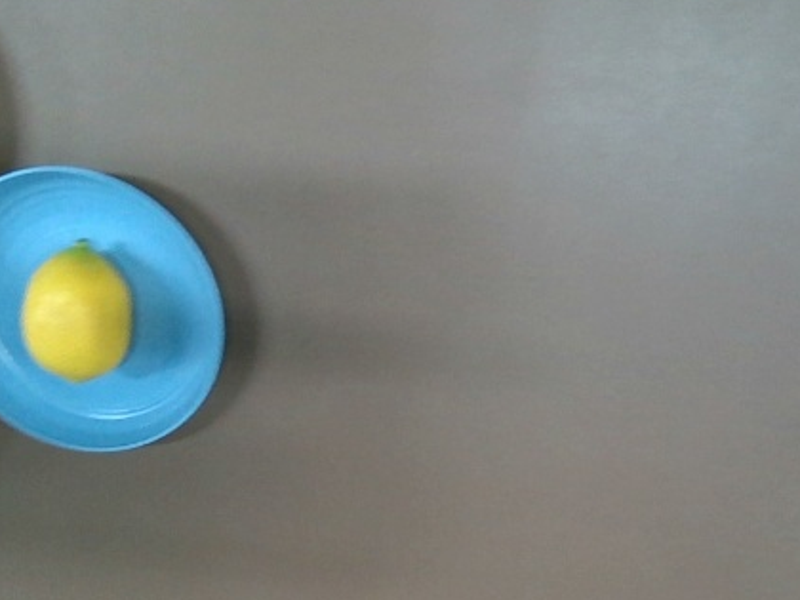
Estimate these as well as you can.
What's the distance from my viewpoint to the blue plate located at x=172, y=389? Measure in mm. Maybe 522 mm.
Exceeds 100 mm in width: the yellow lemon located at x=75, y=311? no
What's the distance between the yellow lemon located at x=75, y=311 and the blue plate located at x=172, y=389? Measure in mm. About 90 mm apart.
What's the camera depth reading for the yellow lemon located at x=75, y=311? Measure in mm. Depth: 456 mm.
